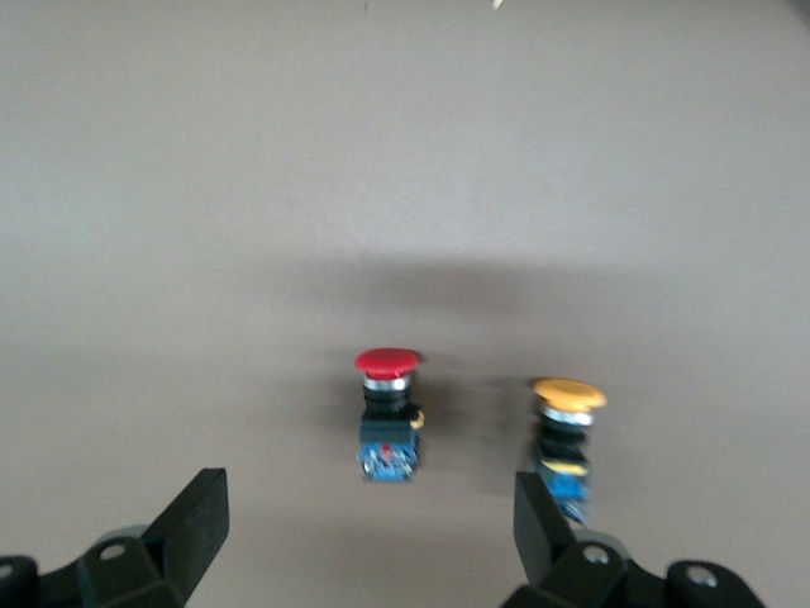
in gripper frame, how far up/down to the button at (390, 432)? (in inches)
down: 1.3
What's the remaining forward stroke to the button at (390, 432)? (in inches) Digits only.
5.2
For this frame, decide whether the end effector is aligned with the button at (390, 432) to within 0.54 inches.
No.
